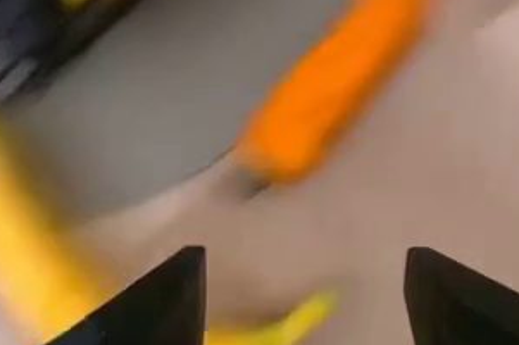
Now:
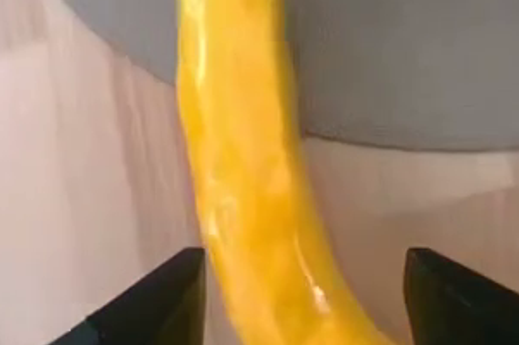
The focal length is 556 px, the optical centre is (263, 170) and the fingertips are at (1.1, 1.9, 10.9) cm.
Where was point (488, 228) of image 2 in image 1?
[190, 231]
